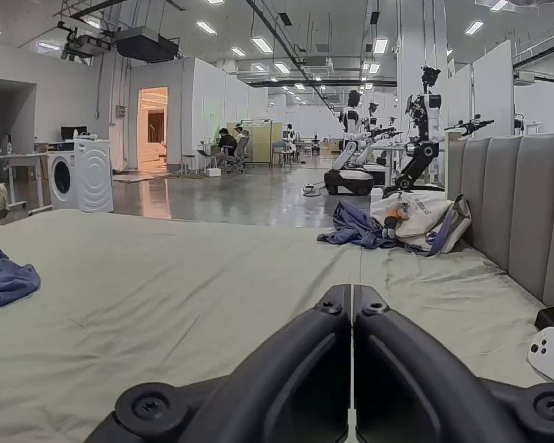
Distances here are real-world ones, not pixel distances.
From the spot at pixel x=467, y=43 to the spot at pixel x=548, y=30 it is 2517 millimeters.
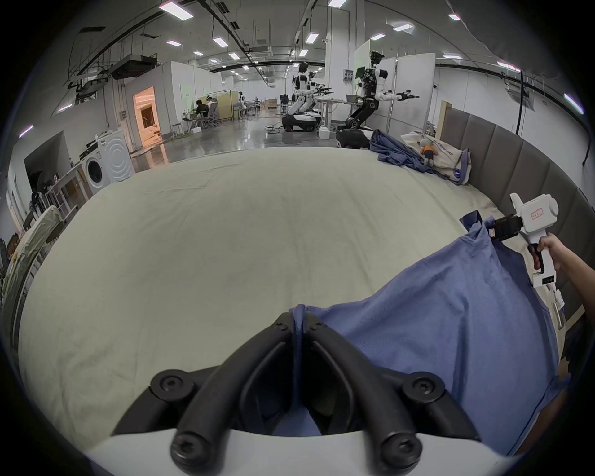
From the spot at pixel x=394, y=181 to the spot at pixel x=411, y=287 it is 389 millimeters.
